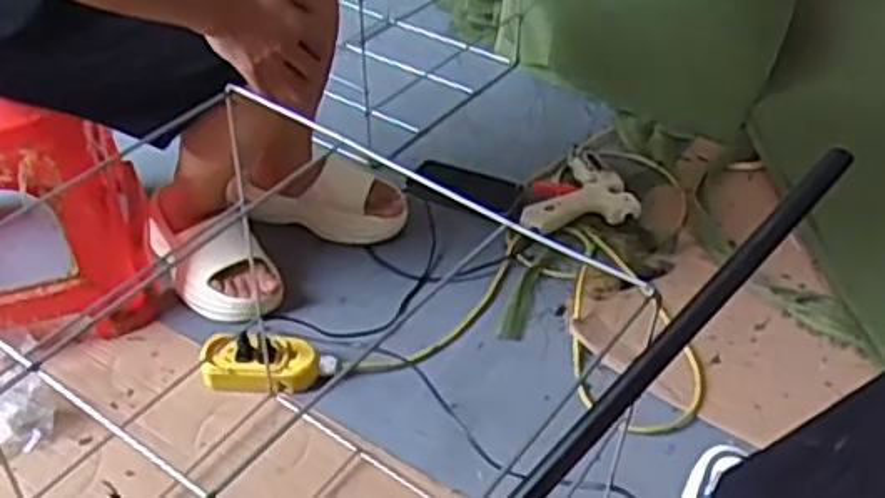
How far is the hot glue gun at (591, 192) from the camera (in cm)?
131.6
